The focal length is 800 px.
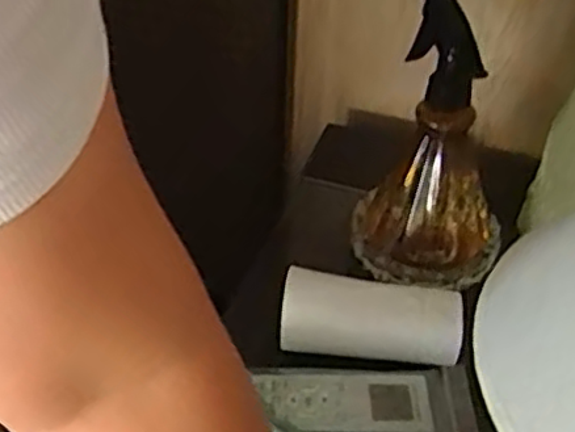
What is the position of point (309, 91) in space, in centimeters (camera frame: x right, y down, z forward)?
(2.3, -12.9, 85.7)

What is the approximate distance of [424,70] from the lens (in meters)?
0.80

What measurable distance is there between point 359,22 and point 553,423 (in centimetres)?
58.3

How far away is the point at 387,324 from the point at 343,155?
254 millimetres

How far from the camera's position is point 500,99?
779mm

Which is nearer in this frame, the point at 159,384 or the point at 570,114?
the point at 159,384

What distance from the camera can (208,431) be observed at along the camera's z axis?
0.28m

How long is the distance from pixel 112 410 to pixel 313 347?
301 millimetres

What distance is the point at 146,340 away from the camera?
0.851ft

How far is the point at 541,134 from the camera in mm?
777

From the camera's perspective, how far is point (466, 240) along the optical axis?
25.35 inches

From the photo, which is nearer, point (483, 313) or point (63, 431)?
point (63, 431)

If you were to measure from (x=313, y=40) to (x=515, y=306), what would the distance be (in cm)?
55.7

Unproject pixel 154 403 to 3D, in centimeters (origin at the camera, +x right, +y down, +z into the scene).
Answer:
(-4.6, 6.4, 26.9)

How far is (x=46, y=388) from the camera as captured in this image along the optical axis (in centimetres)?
25.7

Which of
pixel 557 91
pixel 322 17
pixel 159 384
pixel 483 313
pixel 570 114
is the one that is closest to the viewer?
pixel 159 384

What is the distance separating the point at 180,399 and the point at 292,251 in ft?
2.15

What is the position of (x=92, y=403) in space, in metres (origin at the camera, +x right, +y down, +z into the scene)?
(-0.066, 0.063, 0.265)

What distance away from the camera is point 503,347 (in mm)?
314

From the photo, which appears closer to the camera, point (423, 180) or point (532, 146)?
point (423, 180)

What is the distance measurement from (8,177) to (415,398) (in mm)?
381

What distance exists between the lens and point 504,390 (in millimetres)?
302

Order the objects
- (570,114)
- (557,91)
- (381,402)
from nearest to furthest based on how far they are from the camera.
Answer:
1. (381,402)
2. (570,114)
3. (557,91)
